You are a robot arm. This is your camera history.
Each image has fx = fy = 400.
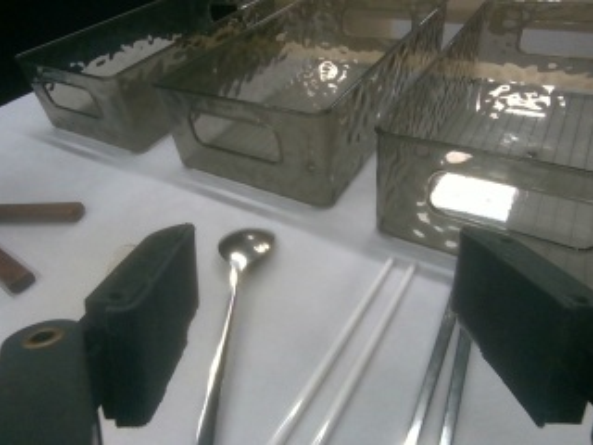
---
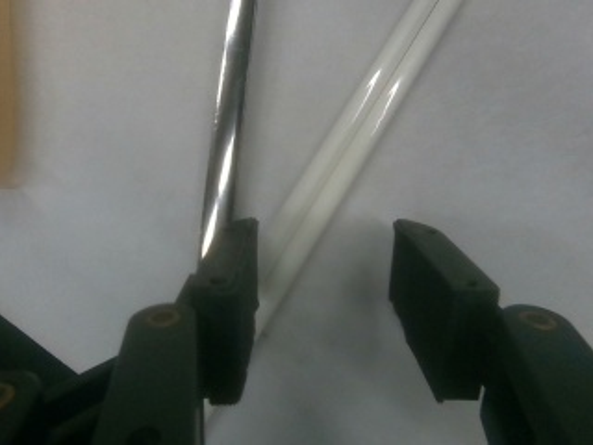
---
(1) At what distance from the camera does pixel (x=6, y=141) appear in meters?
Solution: It's 0.108 meters away.
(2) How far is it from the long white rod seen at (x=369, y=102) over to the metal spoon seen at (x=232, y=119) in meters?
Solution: Roughly 0.038 meters in a straight line.
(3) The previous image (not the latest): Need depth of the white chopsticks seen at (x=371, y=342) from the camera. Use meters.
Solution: 0.212 meters from the camera.
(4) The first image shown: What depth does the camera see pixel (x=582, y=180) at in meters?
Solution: I'd estimate 0.180 meters.
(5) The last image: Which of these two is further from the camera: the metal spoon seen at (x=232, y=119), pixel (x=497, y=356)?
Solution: The metal spoon seen at (x=232, y=119).
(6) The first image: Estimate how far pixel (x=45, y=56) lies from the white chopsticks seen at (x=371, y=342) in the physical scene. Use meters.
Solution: My estimate is 0.427 meters.
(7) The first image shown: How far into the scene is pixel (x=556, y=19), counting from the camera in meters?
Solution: Approximately 0.363 meters.
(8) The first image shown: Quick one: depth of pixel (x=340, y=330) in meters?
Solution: I'd estimate 0.219 meters.
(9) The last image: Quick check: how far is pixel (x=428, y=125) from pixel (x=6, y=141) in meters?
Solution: About 0.116 meters apart.
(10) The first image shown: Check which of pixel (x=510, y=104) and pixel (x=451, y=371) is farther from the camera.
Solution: Pixel (x=510, y=104) is farther.
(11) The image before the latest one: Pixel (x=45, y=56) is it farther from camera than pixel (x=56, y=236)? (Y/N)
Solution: Y
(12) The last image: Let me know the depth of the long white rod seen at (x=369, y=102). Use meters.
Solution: Somewhere near 0.112 meters.
